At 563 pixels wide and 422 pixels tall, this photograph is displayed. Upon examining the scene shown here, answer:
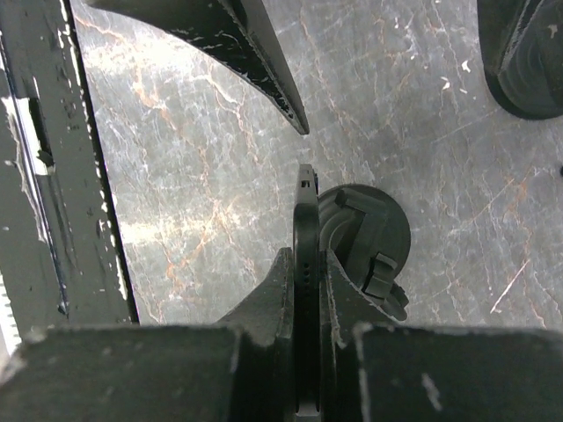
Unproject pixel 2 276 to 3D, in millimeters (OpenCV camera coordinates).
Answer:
(-272, 64, 393)

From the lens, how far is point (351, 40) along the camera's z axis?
1.132 feet

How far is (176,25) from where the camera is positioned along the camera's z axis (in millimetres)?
101

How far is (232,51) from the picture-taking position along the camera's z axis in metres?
0.120

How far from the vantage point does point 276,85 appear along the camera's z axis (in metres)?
0.141

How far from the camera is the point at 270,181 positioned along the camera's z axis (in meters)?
0.371

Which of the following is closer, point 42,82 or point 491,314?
point 42,82

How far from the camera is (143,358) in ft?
0.111

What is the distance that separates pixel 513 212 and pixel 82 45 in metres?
0.441

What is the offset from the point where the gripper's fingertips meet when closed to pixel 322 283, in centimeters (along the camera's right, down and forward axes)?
(0.1, 0.3, -4.3)

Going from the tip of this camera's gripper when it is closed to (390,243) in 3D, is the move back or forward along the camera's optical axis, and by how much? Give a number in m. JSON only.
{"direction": "forward", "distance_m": 0.212}

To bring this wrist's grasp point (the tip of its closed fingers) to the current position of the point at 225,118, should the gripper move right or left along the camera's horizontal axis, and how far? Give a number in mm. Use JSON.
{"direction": "left", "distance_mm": 62}

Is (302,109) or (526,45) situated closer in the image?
(302,109)

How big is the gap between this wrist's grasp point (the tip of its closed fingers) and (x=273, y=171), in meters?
0.228

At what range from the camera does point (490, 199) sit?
1.206 feet

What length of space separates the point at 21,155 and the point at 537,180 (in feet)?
1.635

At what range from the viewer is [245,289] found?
0.392 metres

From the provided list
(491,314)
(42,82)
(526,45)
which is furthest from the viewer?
(491,314)

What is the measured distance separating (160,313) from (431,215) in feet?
0.962

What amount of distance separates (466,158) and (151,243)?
0.322m

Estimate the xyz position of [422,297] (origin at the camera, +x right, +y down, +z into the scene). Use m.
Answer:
(0.149, 0.091, 0.389)

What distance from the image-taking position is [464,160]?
36.1 centimetres

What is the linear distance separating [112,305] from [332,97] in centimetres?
30.2

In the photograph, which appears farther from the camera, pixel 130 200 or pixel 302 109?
pixel 130 200

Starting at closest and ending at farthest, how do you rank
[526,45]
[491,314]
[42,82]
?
[526,45] < [42,82] < [491,314]

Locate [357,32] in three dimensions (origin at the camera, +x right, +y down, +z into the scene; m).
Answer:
(0.070, -0.164, 0.343)

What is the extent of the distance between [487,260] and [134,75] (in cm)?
39.1
